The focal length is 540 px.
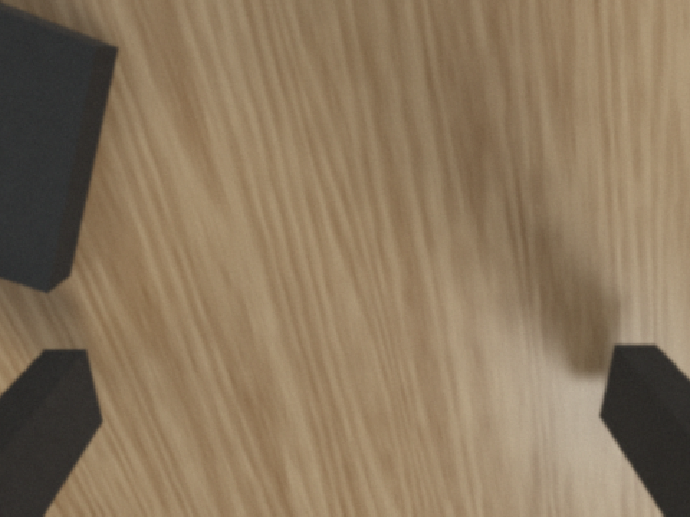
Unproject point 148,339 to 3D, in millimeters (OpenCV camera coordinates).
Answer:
(-43, 18, 119)

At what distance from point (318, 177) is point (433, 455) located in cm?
7.2

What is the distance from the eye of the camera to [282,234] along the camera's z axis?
0.109 meters

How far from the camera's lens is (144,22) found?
9.6cm

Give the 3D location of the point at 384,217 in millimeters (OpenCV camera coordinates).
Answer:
(8, -8, 107)

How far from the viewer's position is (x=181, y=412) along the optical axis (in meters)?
0.125

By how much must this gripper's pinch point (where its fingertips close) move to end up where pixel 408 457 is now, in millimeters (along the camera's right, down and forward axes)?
(14, 22, 16)

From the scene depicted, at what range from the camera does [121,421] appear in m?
0.126

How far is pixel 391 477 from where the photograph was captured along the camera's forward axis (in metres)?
0.130

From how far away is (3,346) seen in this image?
0.394 feet

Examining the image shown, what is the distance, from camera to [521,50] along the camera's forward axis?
0.315 feet

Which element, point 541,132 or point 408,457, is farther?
point 408,457

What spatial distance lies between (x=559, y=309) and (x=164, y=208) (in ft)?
0.277

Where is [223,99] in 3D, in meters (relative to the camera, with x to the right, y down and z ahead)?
(-0.022, -0.029, 0.100)

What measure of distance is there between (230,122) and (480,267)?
0.057 metres

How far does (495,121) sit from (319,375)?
0.065m

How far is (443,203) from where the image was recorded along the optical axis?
0.348 feet

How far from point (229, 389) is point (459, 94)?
0.080 meters

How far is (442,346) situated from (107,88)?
0.084m

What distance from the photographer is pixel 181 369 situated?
0.121 metres

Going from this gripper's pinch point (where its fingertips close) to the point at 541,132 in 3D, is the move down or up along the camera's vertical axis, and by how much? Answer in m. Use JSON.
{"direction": "up", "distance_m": 0.049}
